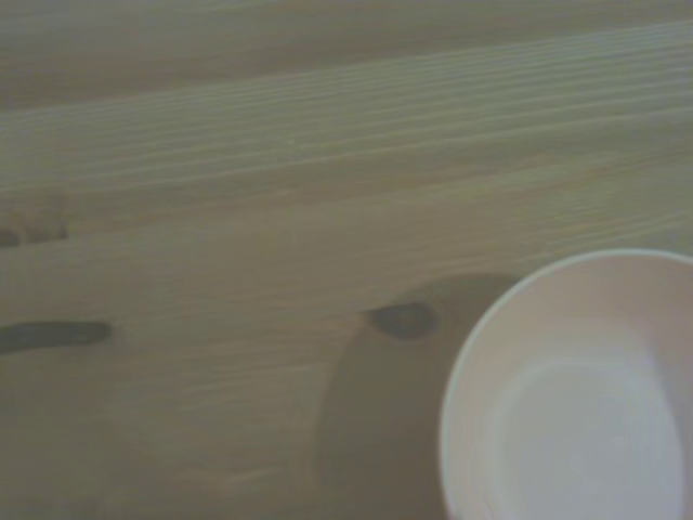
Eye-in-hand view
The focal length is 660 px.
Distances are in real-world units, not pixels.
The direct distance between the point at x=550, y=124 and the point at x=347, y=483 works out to 6.6 inches.
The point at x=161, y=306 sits 10.1 inches from the camera.
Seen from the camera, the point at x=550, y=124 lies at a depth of 11.1 inches.
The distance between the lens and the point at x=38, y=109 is 10.9 inches.
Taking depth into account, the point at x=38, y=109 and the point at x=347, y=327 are 6.1 inches apart.
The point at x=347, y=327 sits 10.1 inches from the camera.
